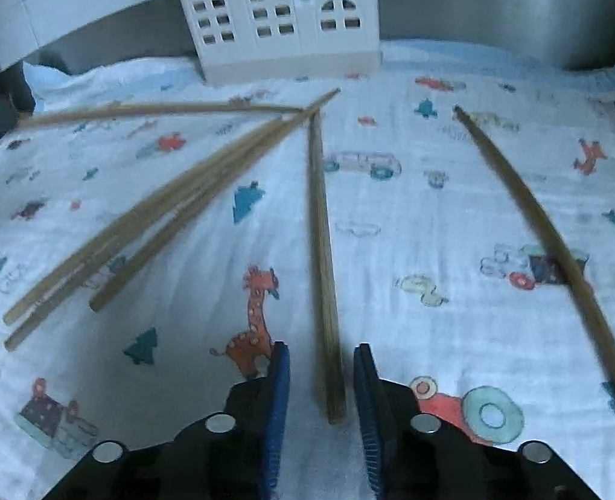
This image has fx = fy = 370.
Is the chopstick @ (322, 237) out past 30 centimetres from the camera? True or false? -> False.
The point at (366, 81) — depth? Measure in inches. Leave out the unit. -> 12.3
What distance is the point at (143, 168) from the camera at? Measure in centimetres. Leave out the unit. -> 25.8
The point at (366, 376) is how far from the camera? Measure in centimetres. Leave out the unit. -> 9.6
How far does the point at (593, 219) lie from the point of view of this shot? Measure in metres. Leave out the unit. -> 0.160
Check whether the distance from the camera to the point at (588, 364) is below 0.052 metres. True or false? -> False.
